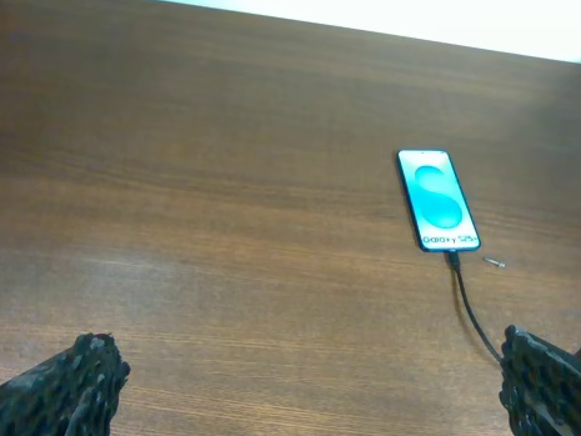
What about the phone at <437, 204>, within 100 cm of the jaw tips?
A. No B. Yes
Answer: B.
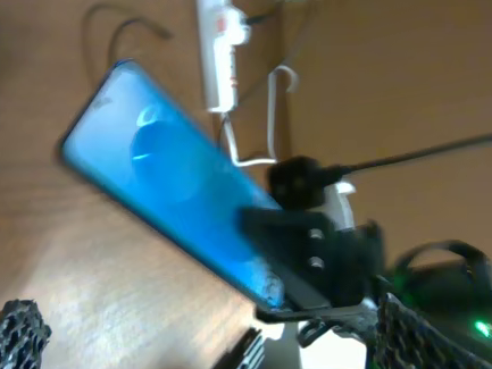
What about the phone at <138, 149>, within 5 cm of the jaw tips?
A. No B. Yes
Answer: A.
